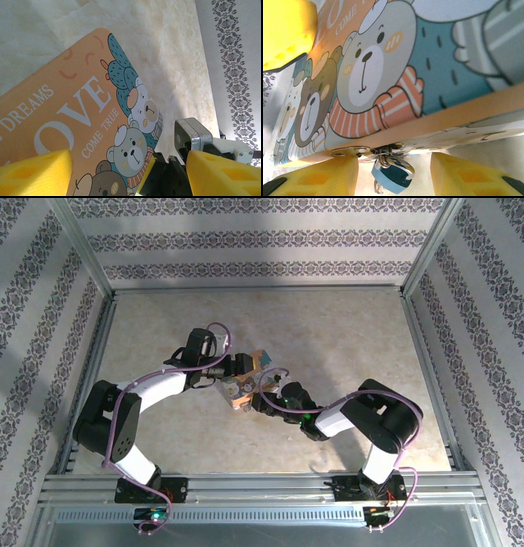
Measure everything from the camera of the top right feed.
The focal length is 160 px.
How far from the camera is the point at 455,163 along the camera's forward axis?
7.5 cm

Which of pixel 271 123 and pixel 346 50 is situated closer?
pixel 346 50

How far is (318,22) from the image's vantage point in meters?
0.12

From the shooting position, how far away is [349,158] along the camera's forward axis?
0.08 meters

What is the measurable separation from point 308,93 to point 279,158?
49 mm

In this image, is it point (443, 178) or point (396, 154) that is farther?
point (396, 154)

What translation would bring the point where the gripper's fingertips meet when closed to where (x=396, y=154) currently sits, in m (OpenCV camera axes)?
(0.001, 0.001, 0.013)

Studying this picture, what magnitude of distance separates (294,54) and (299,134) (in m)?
0.07

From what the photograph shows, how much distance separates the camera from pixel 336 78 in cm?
7.3

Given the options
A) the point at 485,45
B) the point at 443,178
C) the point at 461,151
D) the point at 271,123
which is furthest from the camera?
the point at 271,123

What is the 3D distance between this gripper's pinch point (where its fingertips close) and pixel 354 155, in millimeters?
24

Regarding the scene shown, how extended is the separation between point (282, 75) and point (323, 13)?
0.55 meters

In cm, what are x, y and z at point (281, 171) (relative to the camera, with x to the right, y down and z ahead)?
(-22.9, 14.6, 32.4)

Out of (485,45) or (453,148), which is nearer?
(485,45)

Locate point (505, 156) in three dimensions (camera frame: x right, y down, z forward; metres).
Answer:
(0.057, 0.029, 0.081)

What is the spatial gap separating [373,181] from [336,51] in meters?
0.11

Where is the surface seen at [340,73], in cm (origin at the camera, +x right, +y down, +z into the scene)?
(-2.4, -1.2, 7.2)

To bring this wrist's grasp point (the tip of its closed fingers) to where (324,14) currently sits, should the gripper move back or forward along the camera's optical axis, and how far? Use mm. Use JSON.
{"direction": "forward", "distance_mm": 25}

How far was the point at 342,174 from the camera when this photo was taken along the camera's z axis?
0.07 m

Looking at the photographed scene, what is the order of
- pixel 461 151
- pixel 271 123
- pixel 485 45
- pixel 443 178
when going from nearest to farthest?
pixel 485 45, pixel 443 178, pixel 461 151, pixel 271 123

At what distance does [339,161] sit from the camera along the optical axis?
7.8 centimetres

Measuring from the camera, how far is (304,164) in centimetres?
9.5

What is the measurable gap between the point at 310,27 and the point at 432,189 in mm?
133

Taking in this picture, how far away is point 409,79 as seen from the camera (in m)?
0.04

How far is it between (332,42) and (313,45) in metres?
0.04

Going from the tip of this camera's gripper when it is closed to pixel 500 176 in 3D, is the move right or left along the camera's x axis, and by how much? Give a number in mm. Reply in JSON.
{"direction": "right", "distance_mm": 43}

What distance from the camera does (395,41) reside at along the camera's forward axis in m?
0.05
